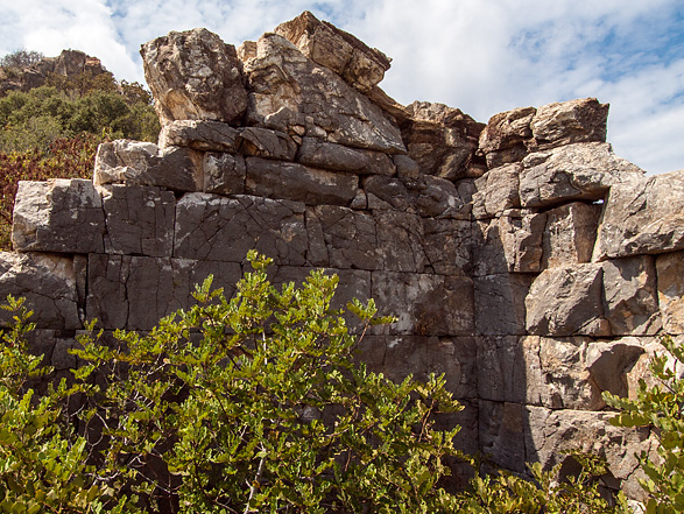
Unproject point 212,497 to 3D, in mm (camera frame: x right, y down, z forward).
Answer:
(-763, 1408, 3359)

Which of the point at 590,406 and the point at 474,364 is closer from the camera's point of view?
the point at 590,406

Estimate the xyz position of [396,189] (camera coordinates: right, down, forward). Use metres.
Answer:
(0.58, -0.73, 6.11)

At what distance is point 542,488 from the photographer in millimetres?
4993

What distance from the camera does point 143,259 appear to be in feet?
15.6

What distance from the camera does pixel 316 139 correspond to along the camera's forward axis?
5714mm

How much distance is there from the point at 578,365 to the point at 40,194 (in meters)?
4.97

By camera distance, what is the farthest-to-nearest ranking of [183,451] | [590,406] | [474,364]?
[474,364] → [590,406] → [183,451]

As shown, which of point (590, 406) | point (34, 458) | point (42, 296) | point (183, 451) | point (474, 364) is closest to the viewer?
point (34, 458)

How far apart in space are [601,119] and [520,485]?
3.97 m

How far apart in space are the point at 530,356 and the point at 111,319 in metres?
3.99

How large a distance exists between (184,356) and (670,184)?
4293 mm

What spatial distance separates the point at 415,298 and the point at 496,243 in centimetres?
112

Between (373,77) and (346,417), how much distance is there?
13.3ft

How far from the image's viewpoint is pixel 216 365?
342 cm

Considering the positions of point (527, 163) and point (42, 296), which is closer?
point (42, 296)

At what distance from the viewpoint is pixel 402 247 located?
6.05 meters

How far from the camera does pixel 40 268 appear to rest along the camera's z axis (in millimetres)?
4368

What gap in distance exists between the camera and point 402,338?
586 centimetres

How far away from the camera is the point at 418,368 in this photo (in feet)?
19.5

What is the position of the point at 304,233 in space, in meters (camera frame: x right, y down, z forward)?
(-0.37, -0.23, 5.51)

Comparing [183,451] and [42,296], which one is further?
[42,296]

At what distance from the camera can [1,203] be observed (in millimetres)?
7853
